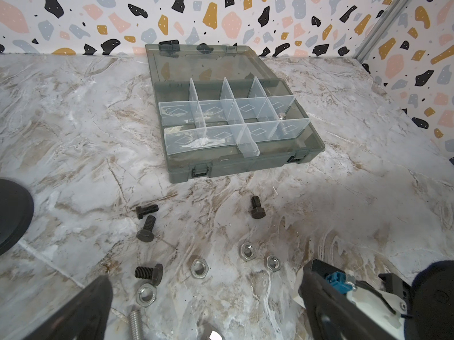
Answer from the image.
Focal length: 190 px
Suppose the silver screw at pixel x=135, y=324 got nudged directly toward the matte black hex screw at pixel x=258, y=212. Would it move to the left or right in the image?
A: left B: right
B
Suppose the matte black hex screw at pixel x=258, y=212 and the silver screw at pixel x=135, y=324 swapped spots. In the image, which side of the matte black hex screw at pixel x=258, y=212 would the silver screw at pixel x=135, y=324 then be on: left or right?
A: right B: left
A
